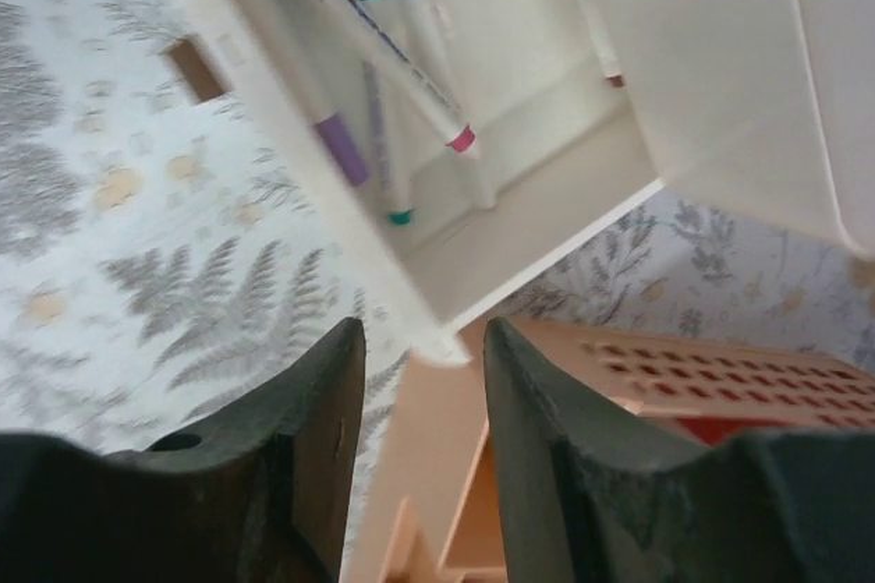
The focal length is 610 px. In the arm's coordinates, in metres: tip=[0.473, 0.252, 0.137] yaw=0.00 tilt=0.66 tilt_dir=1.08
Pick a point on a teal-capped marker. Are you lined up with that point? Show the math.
Teal-capped marker: at (389, 119)
Going straight down, the gripper lands at: (364, 259)
Gap right in the image ≈ 0.026 m
Gap up in the image ≈ 0.041 m
Image right, in the arm's axes = (cos(yaw), sin(yaw)) = (cos(0.00), sin(0.00)) = (1.000, 0.000)
Image up, in the arm's axes = (-sin(yaw), cos(yaw)) = (0.000, 1.000)
Move = gap right × image right + gap up × image up = 0.026 × (1.000, 0.000) + 0.041 × (0.000, 1.000) = (0.026, 0.041) m
Target = tip + move = (0.473, 0.252) + (0.026, 0.041) = (0.499, 0.293) m
Distance to move = √(0.026² + 0.041²) = 0.049 m
Lined up (within 0.02 m)? 0.049 ≥ 0.02, so no
